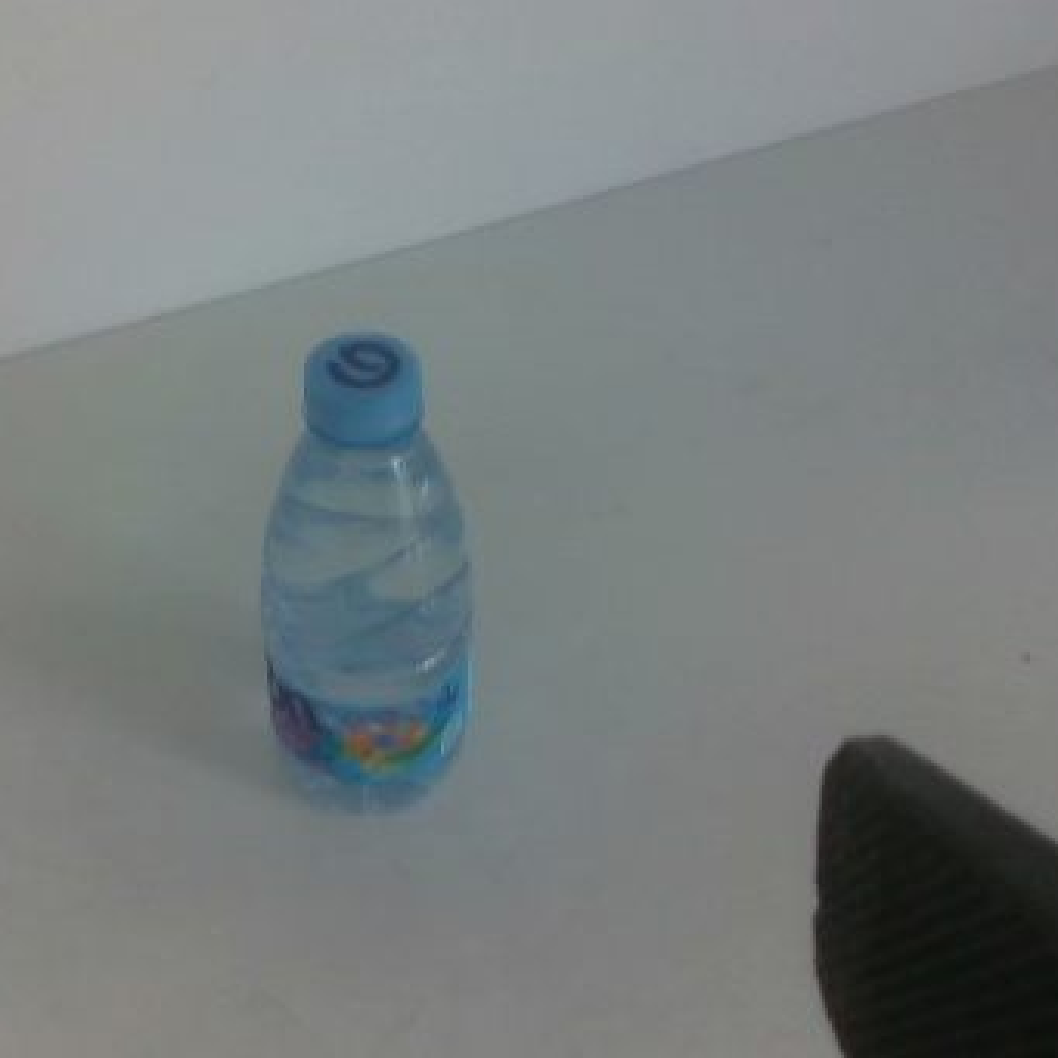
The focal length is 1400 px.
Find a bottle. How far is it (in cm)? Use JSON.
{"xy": [373, 575], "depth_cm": 40.3}
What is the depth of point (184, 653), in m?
0.528
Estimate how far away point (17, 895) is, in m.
0.452
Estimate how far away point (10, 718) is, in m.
0.507
